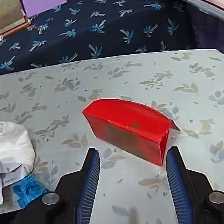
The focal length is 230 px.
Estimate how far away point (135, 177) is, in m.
0.23
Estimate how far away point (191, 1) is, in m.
0.50
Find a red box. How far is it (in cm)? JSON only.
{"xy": [131, 131], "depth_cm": 20.8}
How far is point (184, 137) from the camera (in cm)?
25.2
